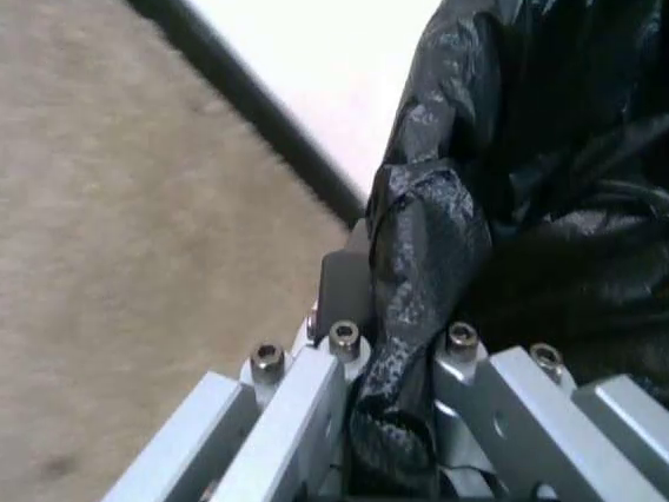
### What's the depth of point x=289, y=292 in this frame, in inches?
18.3 inches

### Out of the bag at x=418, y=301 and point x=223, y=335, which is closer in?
the bag at x=418, y=301

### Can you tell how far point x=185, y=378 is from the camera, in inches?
14.4 inches

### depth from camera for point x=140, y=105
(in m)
0.393 meters

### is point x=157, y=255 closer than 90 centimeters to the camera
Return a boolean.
true

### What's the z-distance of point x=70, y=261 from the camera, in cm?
32.8 centimeters

